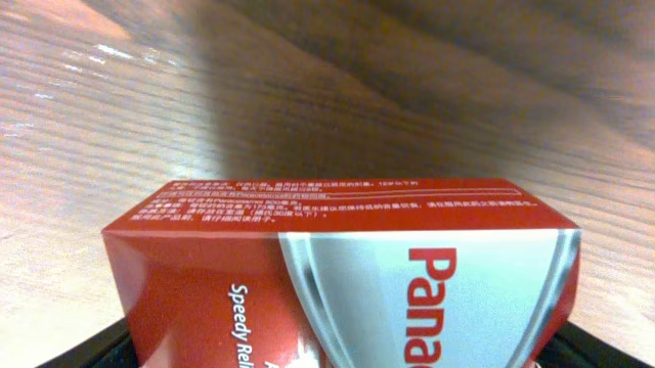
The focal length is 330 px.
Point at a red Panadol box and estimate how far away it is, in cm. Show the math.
Location: (376, 272)
Edges: (114, 273), (577, 273)
Apparent size = 577 − 114 = 463 px
Real size ≈ 8.3 cm
Distance = focal length × real size / apparent size = 330 × 8.3 / 463 = 5.9 cm
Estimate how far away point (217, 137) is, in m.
0.103
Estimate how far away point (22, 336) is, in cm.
15.1
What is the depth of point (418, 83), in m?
0.093
